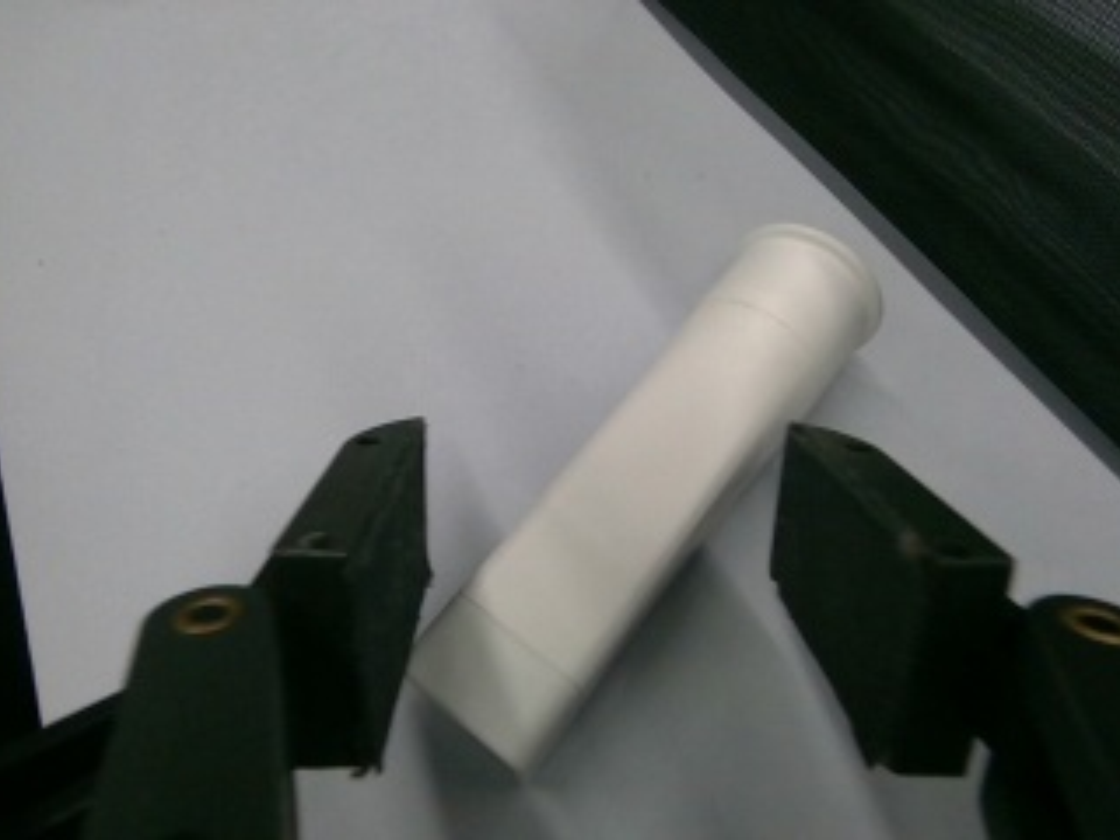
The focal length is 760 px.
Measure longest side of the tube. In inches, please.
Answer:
Somewhere around 3.5 inches.
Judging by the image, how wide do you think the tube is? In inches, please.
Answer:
Close to 0.8 inches.
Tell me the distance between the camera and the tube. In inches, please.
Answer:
4.1 inches.
